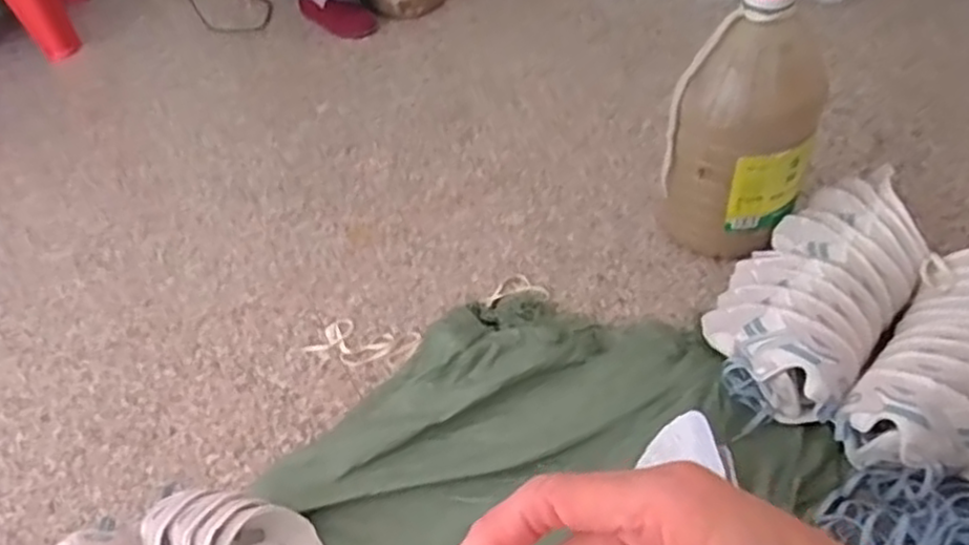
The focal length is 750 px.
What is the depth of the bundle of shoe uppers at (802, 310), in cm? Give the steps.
Endpoints: (892, 166), (740, 401)
Physical size ≈ 39.7 cm
Size in the image = √((892 − 740)² + (401 − 166)²) = 280 px
Depth = focal length × physical size / size in the image = 750 × 39.7 / 280 = 106.3 cm
